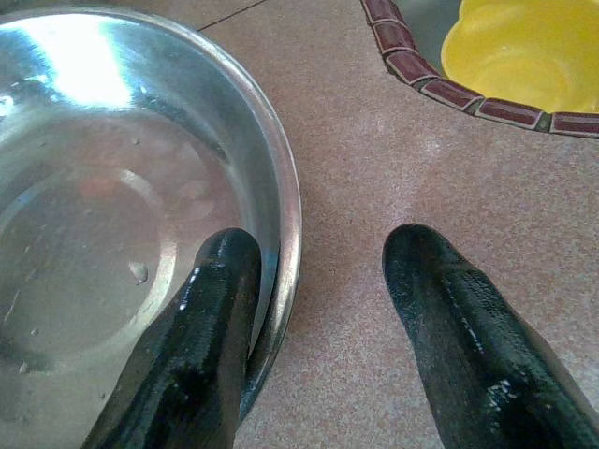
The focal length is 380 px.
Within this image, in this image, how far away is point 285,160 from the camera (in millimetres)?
113

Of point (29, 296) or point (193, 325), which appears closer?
point (193, 325)

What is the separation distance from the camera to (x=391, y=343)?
0.102m

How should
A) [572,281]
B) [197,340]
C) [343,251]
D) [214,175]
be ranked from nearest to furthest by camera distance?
[197,340]
[572,281]
[343,251]
[214,175]

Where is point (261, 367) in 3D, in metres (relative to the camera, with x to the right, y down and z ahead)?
(-0.010, 0.035, 0.093)

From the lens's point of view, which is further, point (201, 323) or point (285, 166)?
point (285, 166)

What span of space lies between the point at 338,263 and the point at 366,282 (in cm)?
1.1

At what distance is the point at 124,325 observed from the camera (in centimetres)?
12.3

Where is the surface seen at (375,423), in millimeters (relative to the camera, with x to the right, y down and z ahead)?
(19, 51, 97)

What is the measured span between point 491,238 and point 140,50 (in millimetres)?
132

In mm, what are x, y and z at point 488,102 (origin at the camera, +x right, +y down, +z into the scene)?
(63, -42, 125)

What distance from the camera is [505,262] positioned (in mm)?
102

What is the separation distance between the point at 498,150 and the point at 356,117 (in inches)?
1.95

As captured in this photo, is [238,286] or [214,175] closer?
[238,286]

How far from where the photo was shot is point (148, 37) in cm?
12.8

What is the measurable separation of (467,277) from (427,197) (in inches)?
1.87

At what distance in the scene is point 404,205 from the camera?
118 mm

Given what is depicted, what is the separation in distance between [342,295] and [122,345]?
0.073m

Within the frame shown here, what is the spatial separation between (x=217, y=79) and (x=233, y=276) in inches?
2.98

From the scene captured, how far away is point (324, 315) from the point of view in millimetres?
112

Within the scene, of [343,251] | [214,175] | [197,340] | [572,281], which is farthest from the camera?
[214,175]

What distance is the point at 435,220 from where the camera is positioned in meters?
0.113

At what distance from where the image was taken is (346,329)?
0.108m
